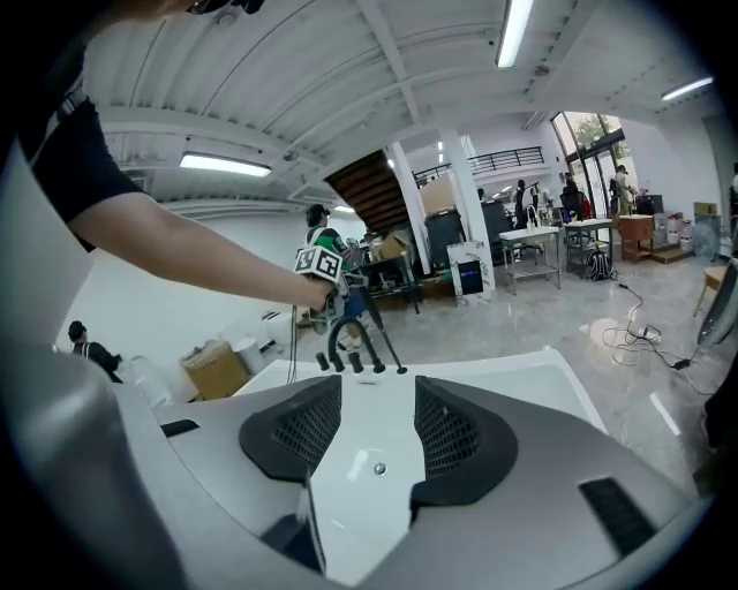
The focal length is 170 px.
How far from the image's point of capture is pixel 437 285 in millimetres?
2689

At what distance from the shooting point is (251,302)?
107.57 inches

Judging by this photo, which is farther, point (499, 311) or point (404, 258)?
point (404, 258)

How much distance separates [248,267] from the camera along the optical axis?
0.816 ft

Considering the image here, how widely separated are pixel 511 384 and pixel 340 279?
0.587 metres

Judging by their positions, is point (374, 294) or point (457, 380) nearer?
point (457, 380)

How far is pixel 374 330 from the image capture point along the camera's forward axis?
2.407 m

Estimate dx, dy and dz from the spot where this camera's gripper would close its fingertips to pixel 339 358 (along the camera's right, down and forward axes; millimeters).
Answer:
(-174, 250, 672)

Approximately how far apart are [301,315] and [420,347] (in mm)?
2899

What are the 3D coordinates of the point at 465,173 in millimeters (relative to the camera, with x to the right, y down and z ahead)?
(1214, -1691, 2002)

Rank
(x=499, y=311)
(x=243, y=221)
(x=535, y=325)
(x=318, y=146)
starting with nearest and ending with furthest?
(x=535, y=325)
(x=499, y=311)
(x=318, y=146)
(x=243, y=221)

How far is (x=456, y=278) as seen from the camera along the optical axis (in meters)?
2.134

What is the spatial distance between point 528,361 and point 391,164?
3.661 metres

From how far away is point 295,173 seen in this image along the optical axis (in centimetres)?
269.0

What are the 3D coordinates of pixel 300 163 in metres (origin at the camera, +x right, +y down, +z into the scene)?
(-1.335, -2.255, 2.432)

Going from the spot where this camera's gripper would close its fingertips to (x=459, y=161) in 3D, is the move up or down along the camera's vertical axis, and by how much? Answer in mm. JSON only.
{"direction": "up", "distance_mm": 1919}

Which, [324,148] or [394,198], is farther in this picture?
[394,198]

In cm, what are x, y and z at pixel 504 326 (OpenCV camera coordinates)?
(127.9, 32.9, 153.2)

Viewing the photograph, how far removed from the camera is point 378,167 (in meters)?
2.940

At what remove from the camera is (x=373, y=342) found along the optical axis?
2115 mm

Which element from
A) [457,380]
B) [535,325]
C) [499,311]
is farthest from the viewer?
[499,311]

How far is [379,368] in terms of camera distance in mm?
697

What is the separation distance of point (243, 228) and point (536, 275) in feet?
17.117

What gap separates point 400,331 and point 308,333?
1.801 m

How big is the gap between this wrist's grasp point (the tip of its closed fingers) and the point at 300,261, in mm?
329

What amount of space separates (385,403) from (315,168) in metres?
3.702

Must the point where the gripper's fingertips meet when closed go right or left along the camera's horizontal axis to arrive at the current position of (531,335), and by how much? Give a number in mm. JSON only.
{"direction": "right", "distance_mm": 1382}
